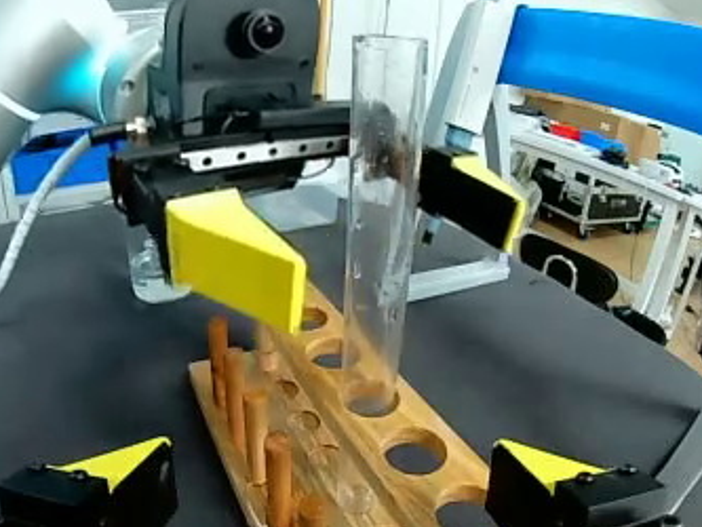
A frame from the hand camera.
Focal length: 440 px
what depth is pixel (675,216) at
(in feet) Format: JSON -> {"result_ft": 4.5}
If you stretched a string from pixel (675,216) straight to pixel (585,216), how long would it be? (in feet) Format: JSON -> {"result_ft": 5.2}
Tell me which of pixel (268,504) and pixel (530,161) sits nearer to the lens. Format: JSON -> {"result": "pixel (268,504)"}
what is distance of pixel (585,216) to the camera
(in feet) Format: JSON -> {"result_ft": 9.5}
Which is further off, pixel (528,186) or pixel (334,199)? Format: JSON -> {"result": "pixel (528,186)"}
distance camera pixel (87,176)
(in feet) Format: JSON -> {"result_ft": 4.8}
